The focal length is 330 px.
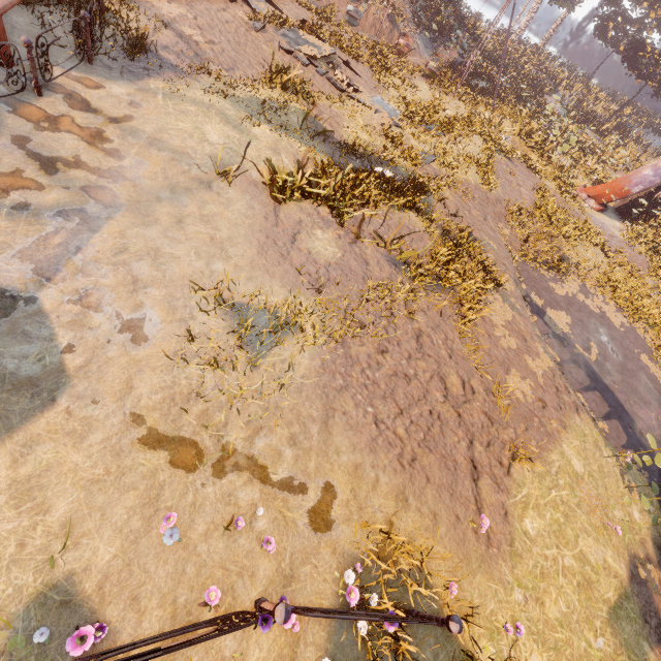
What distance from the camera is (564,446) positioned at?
7387 millimetres

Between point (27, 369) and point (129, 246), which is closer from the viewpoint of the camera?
point (27, 369)

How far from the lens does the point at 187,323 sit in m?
5.01

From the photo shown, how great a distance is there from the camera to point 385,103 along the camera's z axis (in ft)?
50.0

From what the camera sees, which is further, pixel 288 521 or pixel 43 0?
pixel 43 0

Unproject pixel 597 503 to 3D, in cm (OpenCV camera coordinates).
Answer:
(555, 360, 687)

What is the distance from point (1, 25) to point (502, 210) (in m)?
15.7

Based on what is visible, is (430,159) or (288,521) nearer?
(288,521)

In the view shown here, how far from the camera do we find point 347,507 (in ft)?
15.4

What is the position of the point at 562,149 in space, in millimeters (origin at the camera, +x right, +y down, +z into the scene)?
(13955, -10909, 19891)

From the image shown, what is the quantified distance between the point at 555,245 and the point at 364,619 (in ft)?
50.6

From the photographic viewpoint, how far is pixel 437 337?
751cm

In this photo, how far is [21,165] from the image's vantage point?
5523 millimetres

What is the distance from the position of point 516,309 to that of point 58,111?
11914mm

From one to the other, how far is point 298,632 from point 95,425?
3.39 metres

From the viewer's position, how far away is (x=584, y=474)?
722cm

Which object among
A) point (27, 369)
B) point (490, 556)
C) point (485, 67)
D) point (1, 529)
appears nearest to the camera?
point (1, 529)

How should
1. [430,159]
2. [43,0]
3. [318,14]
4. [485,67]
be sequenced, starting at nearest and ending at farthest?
[43,0] < [430,159] < [318,14] < [485,67]

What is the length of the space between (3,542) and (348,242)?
288 inches

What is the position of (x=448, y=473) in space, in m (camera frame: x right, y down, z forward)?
(2.03, 2.46, 5.68)

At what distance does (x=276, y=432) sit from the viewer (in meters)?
4.88

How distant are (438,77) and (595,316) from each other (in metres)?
19.3

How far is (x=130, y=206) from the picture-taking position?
6004 millimetres
